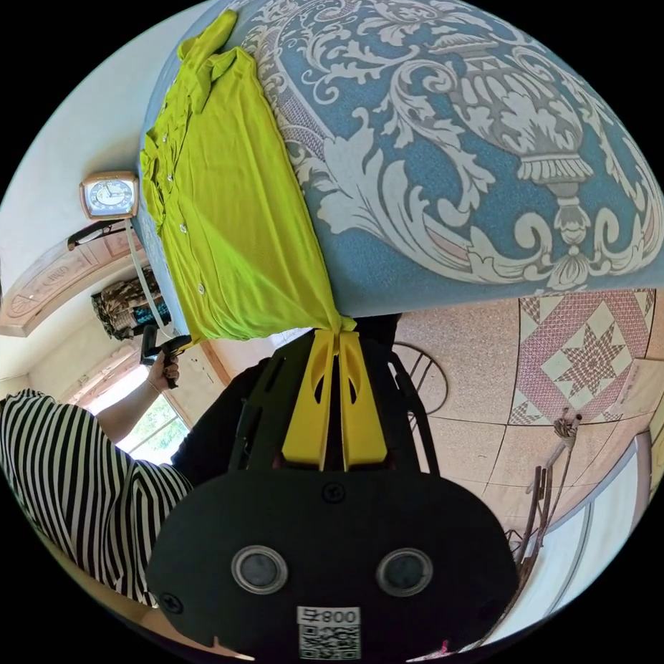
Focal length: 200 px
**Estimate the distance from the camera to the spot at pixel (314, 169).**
approximately 115 millimetres

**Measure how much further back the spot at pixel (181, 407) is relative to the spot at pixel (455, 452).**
approximately 1706 millimetres

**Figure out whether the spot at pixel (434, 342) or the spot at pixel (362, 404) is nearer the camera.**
the spot at pixel (362, 404)

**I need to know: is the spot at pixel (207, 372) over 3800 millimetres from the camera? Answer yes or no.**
no

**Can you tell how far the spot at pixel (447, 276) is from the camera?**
approximately 104 millimetres

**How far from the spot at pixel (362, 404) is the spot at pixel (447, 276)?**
approximately 88 millimetres

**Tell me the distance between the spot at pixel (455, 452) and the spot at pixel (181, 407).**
approximately 3587 millimetres

